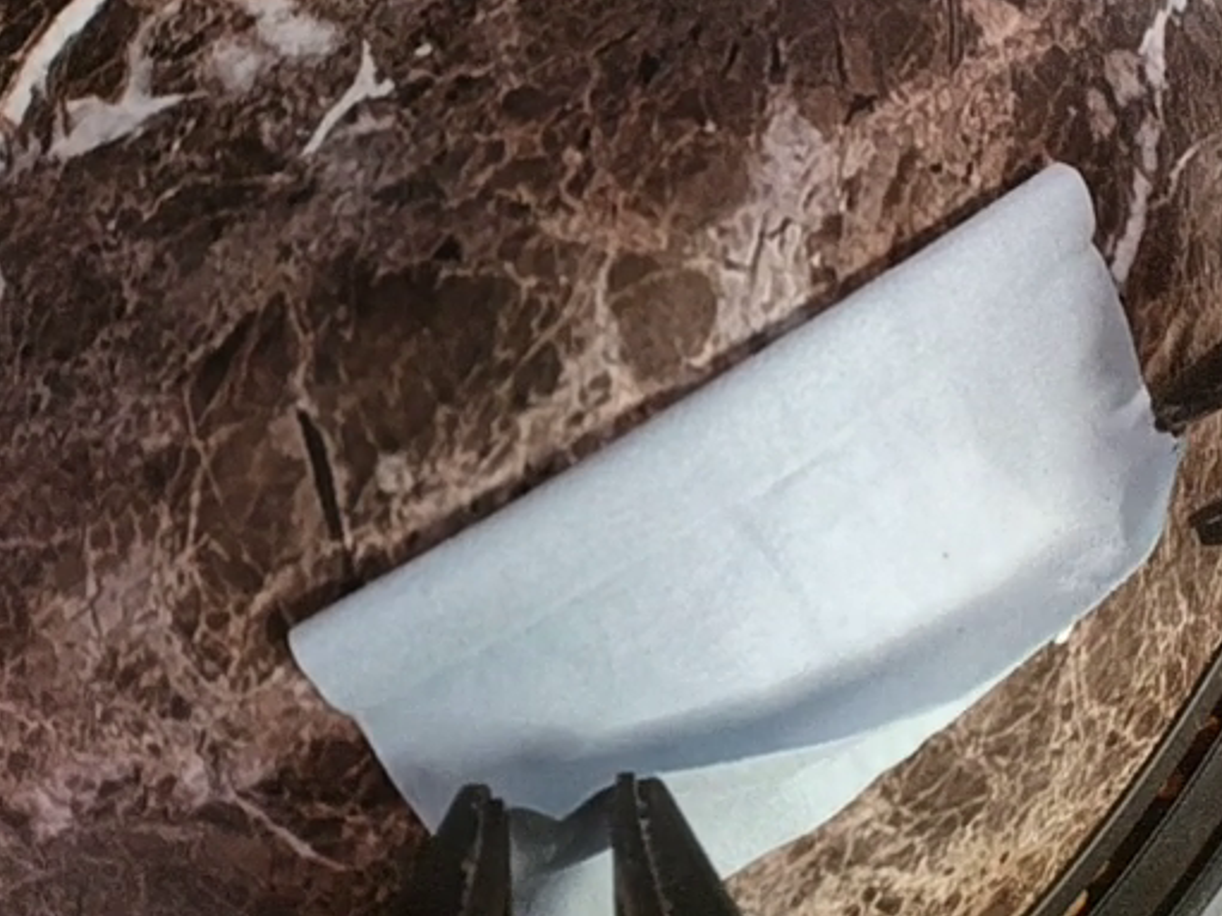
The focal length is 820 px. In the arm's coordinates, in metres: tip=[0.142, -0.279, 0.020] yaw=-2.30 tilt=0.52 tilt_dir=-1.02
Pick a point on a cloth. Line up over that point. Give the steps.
Cloth: pixel (747, 603)
Where the gripper would land: (551, 782)
Error right in the image ~ 0.027 m
Error up in the image ~ 0.024 m
Image right, in the arm's axes = (cos(yaw), sin(yaw)) = (cos(-2.30), sin(-2.30)) = (-0.666, -0.746)
Image up, in the arm's axes = (-sin(yaw), cos(yaw)) = (0.746, -0.666)
Move = error right * image right + error up * image up = 0.027 * (-0.666, -0.746) + 0.024 * (0.746, -0.666) = (0.000, -0.036) m
Goal = tip + move = (0.142, -0.279) + (0.000, -0.036) = (0.142, -0.315) m
Distance to move = sqrt(0.000**2 + (-0.036)**2) = 0.036 m
Lined up before the move (within 0.02 m)? 0.036 >= 0.02, so no
